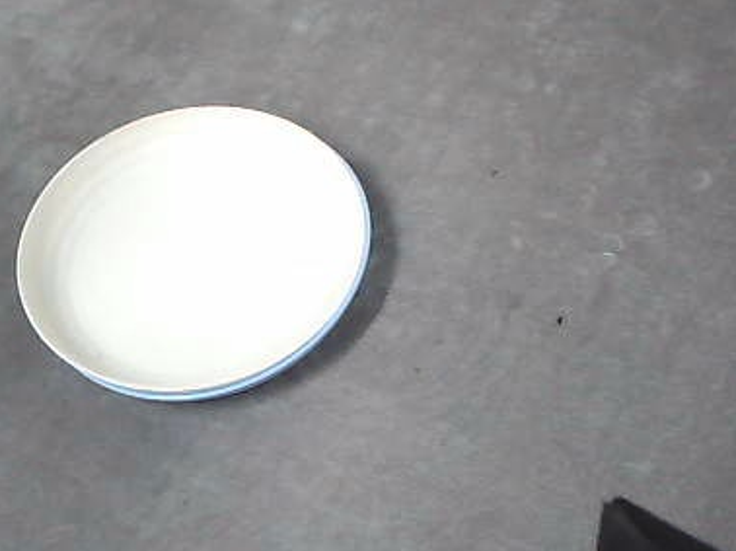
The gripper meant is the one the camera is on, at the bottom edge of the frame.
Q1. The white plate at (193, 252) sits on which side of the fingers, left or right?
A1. Left

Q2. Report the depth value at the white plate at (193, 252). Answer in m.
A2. 0.527 m

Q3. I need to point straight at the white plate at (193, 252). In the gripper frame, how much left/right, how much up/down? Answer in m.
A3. Left by 0.050 m, down by 0.081 m

